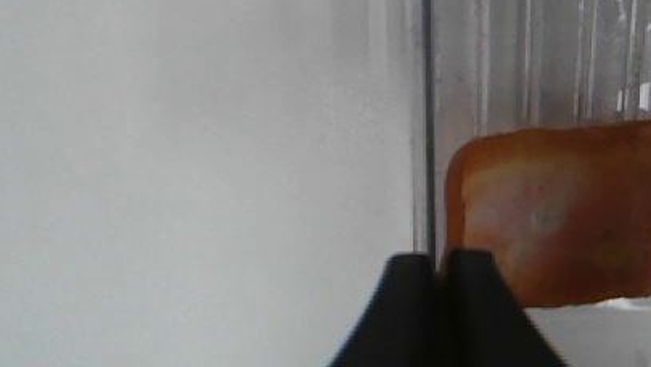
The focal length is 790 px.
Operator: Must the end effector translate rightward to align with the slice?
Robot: Yes.
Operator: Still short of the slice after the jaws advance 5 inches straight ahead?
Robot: No.
